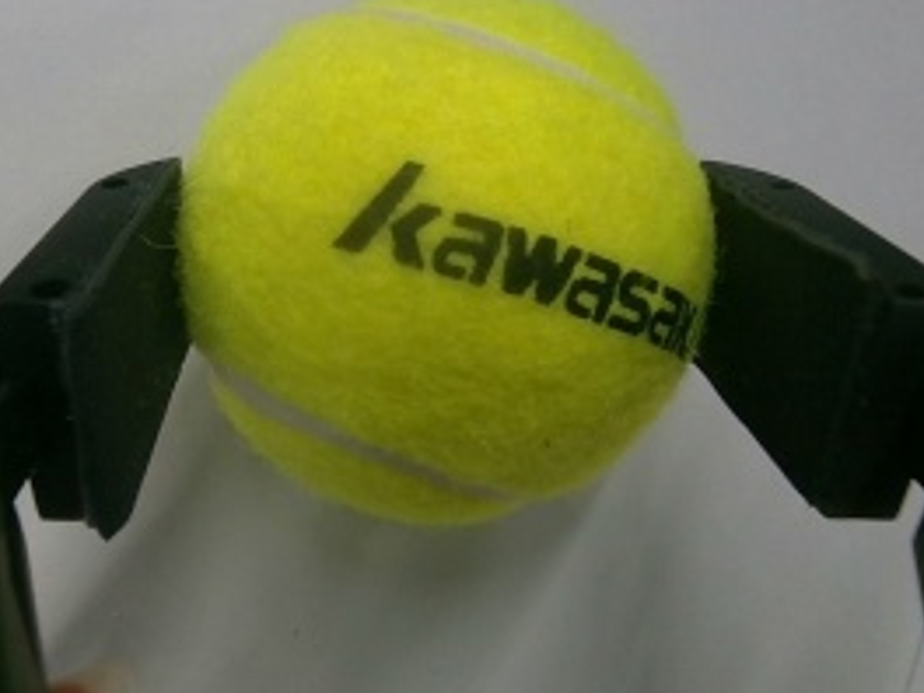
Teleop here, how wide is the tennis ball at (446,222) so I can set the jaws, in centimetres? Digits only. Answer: 5.3
